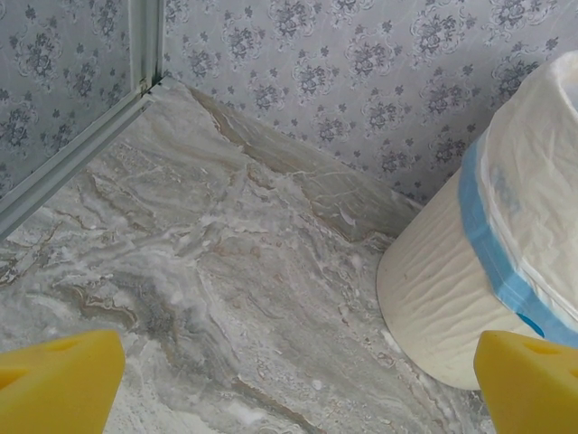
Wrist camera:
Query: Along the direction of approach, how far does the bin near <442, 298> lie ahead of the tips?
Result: It's 215 millimetres.
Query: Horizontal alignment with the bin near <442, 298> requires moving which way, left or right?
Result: My answer: right.
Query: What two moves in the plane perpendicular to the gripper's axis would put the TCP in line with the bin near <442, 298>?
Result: It's 145 millimetres right and 153 millimetres down in the gripper's frame.
